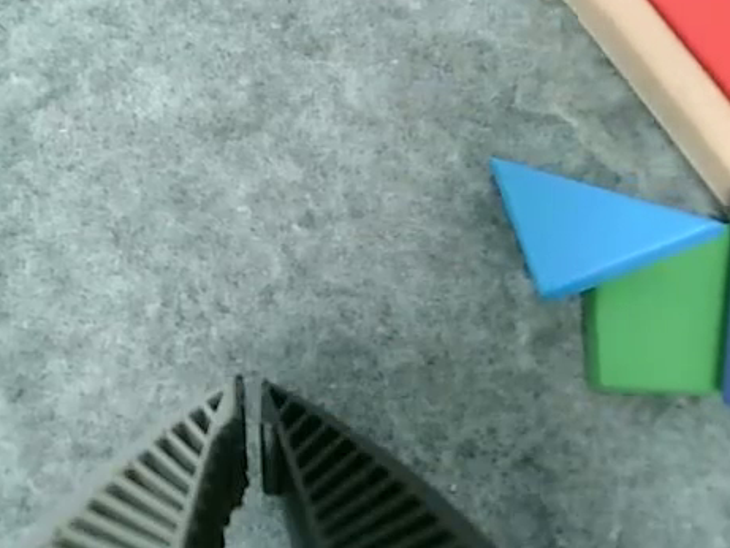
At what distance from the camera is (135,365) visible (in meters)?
0.14

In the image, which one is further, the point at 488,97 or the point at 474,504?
the point at 488,97

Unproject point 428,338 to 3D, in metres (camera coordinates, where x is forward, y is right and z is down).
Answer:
(0.146, 0.013, 0.013)

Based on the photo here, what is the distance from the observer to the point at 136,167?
0.492 ft

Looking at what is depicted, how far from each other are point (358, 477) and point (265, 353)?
0.157 ft

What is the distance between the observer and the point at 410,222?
0.496ft

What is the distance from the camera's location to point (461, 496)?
0.14 m

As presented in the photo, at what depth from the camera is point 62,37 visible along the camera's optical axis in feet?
0.51

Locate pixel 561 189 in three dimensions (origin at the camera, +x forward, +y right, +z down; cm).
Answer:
(14.5, 3.8, -1.6)

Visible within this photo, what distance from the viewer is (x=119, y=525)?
91mm

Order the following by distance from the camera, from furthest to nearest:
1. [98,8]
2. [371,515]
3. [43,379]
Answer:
[98,8] → [43,379] → [371,515]

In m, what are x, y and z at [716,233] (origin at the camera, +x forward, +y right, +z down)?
(0.135, 0.062, -0.007)

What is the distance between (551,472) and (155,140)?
0.345 ft

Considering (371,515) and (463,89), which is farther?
(463,89)

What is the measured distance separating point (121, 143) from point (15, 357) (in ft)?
0.16

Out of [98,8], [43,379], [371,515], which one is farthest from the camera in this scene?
[98,8]

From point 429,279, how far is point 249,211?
0.131 feet

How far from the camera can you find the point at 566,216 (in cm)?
14.3

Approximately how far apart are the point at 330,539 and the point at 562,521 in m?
0.07

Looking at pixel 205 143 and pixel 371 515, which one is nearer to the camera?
pixel 371 515

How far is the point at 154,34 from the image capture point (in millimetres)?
158

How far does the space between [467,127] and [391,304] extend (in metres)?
0.04

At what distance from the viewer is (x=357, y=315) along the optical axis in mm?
146
